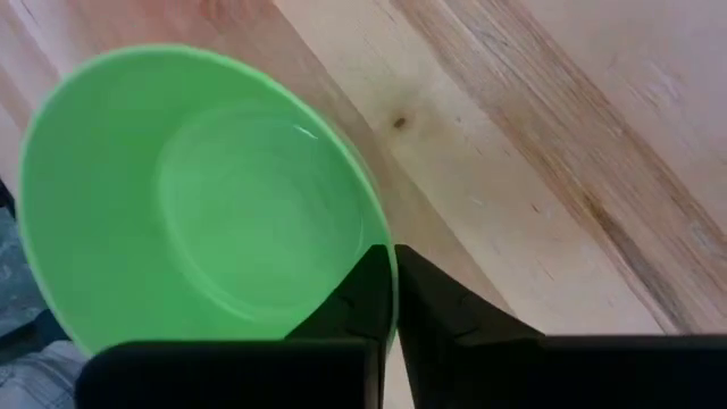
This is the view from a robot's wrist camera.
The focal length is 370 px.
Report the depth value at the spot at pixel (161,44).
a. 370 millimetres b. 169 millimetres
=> b
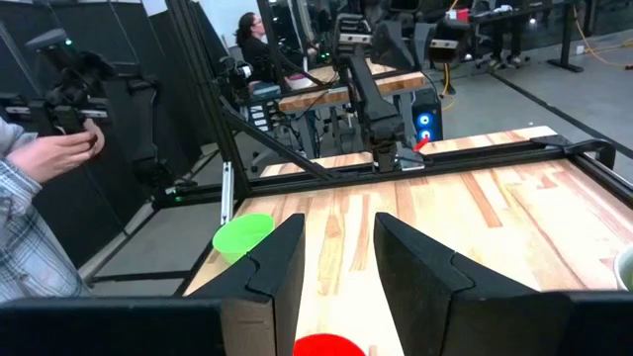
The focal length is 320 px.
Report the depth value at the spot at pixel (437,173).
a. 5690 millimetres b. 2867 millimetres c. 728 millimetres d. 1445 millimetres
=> c
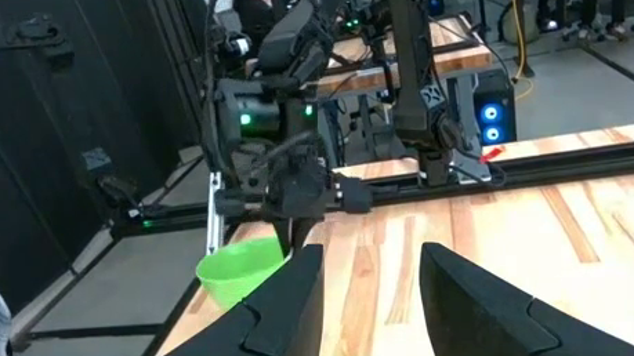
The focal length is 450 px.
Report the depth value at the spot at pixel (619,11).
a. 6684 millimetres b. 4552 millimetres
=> b
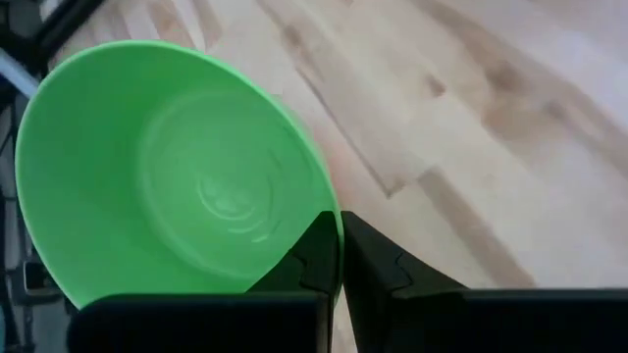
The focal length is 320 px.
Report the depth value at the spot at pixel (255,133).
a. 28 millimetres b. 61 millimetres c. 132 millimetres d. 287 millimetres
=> c
